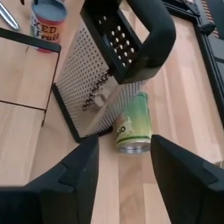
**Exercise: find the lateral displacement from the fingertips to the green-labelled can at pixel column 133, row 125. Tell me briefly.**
Close to 1.2 inches to the right.

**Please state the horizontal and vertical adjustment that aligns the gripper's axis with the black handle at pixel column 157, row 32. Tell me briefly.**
1.3 inches to the right and 2.3 inches up, roughly.

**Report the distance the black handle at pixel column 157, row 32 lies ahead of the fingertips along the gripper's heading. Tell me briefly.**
3.9 inches in the pointing direction.

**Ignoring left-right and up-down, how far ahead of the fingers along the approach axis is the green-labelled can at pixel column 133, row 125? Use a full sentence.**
The green-labelled can at pixel column 133, row 125 is 8.3 inches ahead.

